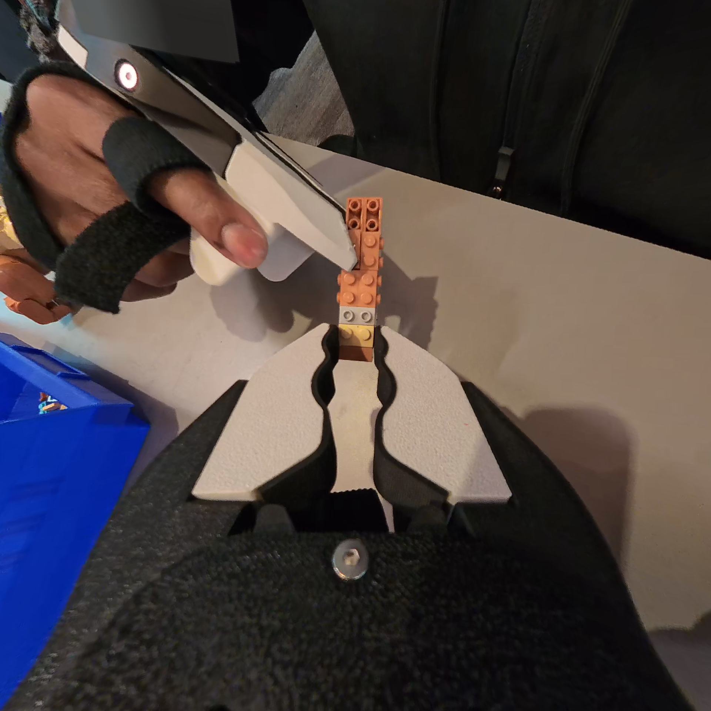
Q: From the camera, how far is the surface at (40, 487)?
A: 7.4 inches
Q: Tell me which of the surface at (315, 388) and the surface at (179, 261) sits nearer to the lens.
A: the surface at (315, 388)
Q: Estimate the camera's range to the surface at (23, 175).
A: 4.5 inches
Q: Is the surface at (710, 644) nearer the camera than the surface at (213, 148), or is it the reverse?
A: the surface at (213, 148)
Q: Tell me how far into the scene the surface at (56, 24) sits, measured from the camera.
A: 4.9 inches
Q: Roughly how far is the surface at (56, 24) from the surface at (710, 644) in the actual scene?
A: 15.0 inches
